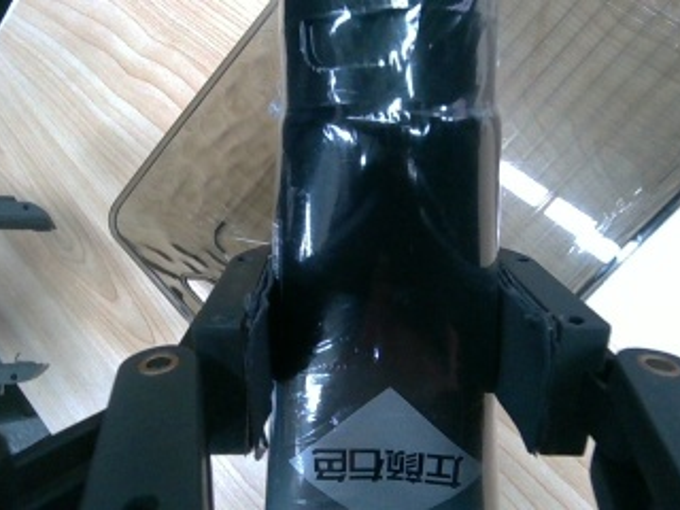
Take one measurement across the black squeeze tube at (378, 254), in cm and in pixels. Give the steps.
True span ≈ 3.9 cm
Edges: (275, 252), (491, 257)
Span in the image = √((491 - 275)² + (257 - 252)²) = 216 px
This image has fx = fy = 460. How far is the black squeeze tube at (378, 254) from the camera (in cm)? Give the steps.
Distance from the camera = focal length · true span / span in the image = 460 · 3.9 / 216 = 8.3 cm
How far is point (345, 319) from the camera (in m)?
0.079
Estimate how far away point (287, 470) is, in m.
0.081
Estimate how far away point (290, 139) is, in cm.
8.0
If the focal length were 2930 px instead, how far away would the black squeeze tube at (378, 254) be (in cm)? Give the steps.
Distance from the camera = focal length · true span / span in the image = 2930 · 3.9 / 216 = 52.9 cm
